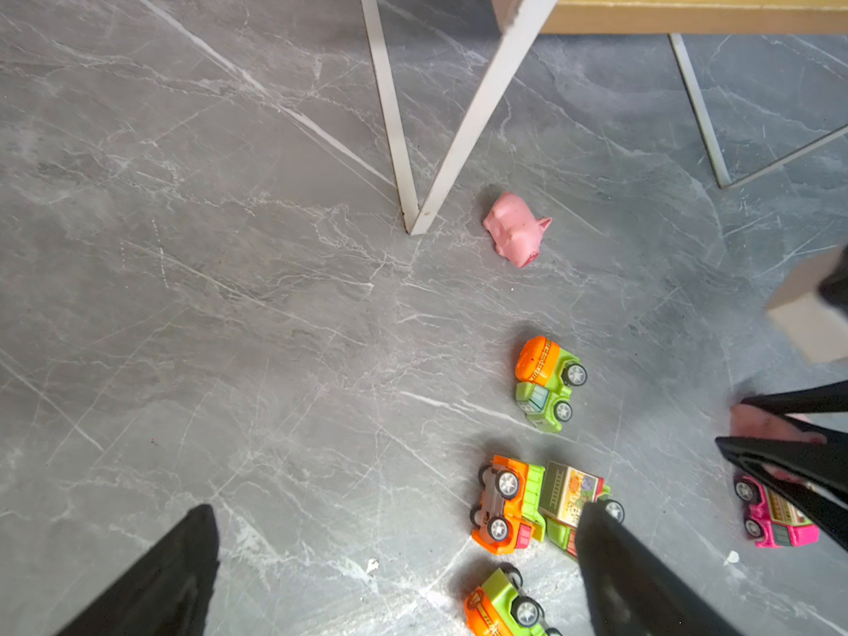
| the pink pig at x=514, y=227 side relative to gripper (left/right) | right |
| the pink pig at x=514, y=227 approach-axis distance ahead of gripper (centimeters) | 18.8 |
